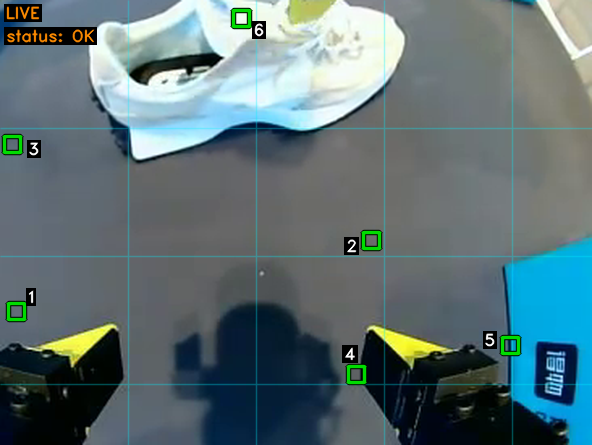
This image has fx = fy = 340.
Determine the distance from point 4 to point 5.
Roughly 174mm in a straight line.
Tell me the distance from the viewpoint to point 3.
The camera is 272mm from point 3.
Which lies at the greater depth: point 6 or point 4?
The more distant is point 4.
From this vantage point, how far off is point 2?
Roughly 294mm from the viewpoint.
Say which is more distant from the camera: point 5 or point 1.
My answer is point 5.
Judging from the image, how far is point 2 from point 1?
approx 345mm
